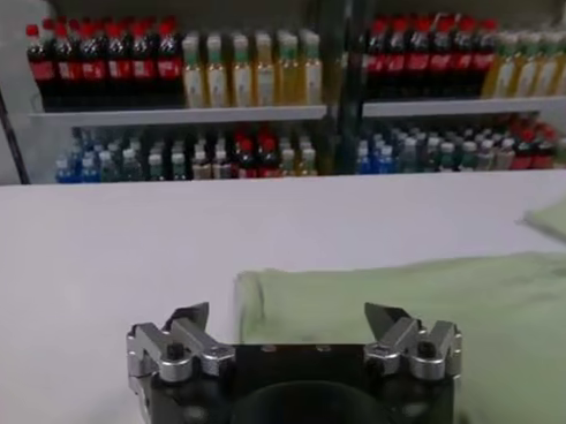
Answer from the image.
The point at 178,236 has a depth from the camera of 0.387 metres.
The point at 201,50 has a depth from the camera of 1.115 metres.
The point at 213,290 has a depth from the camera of 0.320 metres.
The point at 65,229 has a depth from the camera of 0.392 metres.
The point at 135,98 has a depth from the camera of 1.104 metres.
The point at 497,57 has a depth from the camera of 1.202 metres.
